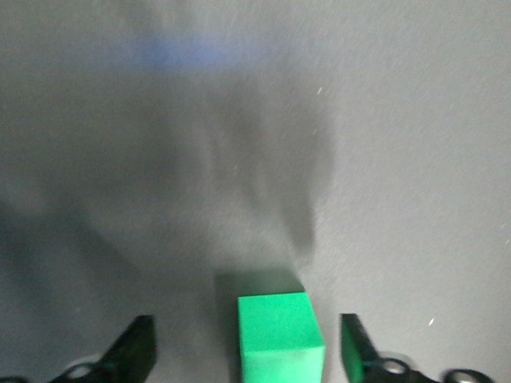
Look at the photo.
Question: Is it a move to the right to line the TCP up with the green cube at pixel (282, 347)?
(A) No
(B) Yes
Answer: (B)

